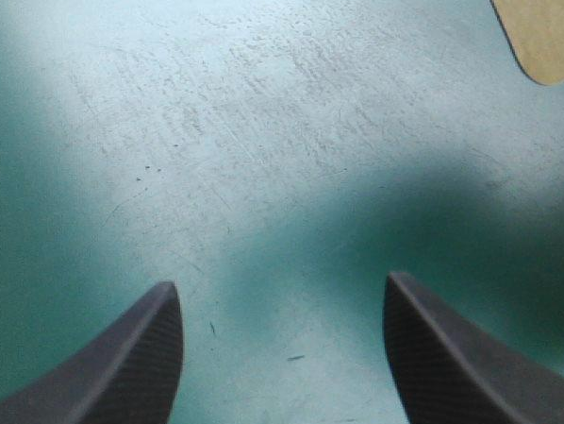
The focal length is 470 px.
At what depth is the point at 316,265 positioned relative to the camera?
0.297 metres

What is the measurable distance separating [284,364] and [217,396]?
0.038 m

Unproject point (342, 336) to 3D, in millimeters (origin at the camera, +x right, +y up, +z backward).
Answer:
(34, -70, -268)

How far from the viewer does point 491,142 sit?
0.359 meters

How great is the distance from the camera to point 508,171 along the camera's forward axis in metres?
0.339

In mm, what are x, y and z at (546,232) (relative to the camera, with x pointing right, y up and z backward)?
(169, -13, -305)

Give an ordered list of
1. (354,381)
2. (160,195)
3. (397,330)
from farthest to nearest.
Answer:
(160,195), (354,381), (397,330)

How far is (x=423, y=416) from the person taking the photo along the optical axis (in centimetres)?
9.7

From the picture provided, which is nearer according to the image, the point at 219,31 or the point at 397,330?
the point at 397,330

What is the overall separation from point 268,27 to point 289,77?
0.089 metres

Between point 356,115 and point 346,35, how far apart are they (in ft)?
0.402

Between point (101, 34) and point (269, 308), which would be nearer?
point (269, 308)

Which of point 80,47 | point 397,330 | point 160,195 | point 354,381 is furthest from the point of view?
point 80,47

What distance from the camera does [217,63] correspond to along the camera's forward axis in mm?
441

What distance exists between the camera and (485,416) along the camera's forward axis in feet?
0.225

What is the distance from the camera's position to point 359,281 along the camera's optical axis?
288 mm

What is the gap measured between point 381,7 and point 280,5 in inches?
4.26

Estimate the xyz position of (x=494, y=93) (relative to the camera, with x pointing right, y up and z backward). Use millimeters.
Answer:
(179, 101, -395)

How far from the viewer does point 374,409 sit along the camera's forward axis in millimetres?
244

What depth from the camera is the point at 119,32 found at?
483 millimetres

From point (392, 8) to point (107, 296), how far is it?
40.0 centimetres

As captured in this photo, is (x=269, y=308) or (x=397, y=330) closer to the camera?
(x=397, y=330)

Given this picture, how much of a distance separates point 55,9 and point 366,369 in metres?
0.507
